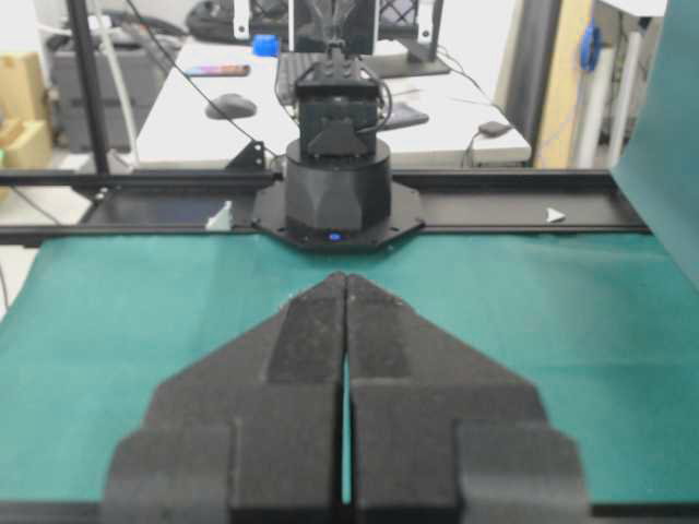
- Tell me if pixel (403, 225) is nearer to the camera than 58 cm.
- No
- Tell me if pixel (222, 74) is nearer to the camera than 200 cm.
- Yes
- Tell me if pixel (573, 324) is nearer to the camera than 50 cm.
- No
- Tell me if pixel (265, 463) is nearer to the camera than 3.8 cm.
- No
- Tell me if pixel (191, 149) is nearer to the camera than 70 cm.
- No
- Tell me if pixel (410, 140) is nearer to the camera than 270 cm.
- Yes
